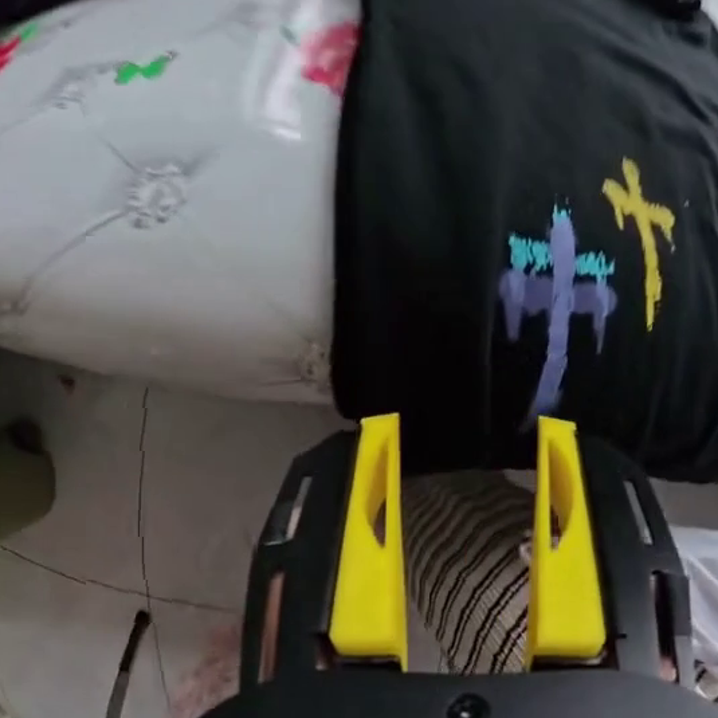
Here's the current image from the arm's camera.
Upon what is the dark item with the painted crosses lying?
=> It is lying on a glossy, pale surface with a floral and tufted print.
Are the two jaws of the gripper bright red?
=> No, they are yellow.
I want to know how far the black patterned hoodie at <581, 207> is from the camera.
=> 17.2 cm
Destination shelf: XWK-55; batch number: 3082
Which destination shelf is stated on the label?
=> The stated destination shelf is XWK-55.
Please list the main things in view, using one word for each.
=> Garment, covering, floor, fabric, gripper
